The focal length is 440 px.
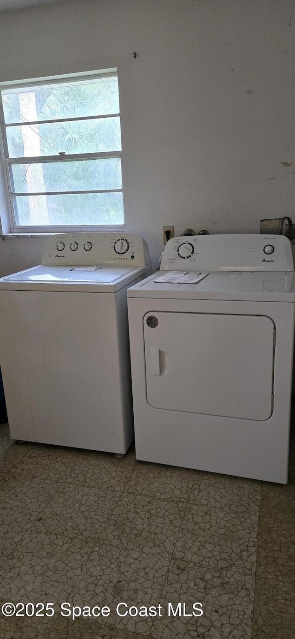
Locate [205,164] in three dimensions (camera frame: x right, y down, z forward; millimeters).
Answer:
(315, -841, 2373)

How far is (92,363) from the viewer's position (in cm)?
204

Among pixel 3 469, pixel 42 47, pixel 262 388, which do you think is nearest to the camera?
pixel 262 388

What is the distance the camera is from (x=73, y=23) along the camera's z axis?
241 centimetres

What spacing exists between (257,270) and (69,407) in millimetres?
1140

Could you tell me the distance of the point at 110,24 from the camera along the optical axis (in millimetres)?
2350

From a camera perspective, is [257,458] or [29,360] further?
[29,360]

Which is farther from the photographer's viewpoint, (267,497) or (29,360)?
(29,360)

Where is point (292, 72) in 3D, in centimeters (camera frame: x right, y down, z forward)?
(70, -120, 212)

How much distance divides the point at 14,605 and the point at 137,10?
8.89 ft

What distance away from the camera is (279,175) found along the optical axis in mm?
2258

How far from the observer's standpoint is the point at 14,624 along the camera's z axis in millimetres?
1320

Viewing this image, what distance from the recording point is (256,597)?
53.2 inches

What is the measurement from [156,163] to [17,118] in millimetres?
1007

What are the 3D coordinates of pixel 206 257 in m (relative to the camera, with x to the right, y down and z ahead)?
(0.30, -0.32, 2.23)

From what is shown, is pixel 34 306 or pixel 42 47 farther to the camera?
pixel 42 47

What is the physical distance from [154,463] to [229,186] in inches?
58.6

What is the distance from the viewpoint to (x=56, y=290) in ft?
6.56

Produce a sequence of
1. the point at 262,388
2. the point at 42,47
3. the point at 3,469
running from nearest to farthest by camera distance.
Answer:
1. the point at 262,388
2. the point at 3,469
3. the point at 42,47

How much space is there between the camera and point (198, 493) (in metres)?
1.84

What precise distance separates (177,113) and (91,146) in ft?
1.89

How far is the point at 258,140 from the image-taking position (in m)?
2.25

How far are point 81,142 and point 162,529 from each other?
2168 millimetres
